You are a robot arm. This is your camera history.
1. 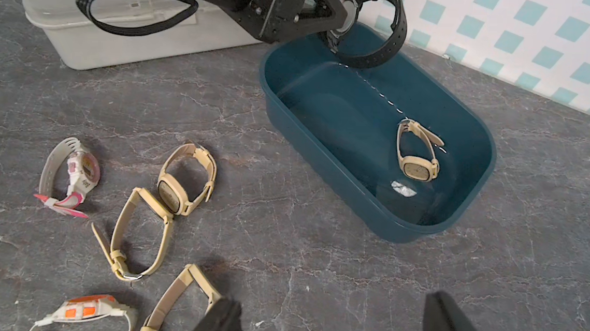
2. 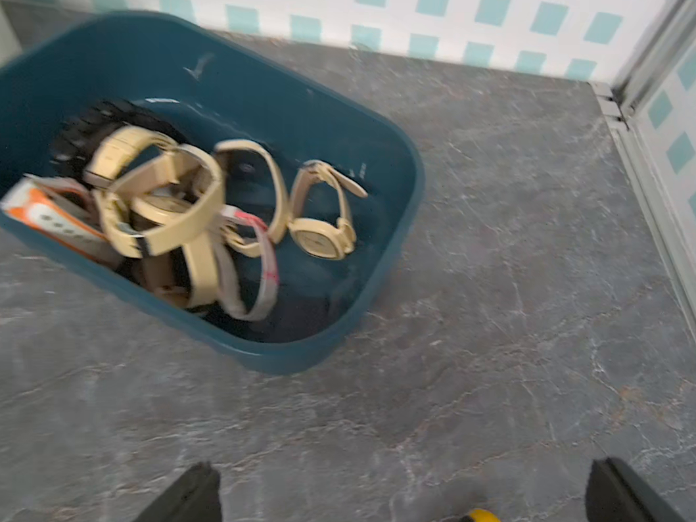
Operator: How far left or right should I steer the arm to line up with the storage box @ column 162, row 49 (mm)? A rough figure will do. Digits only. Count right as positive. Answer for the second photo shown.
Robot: -174
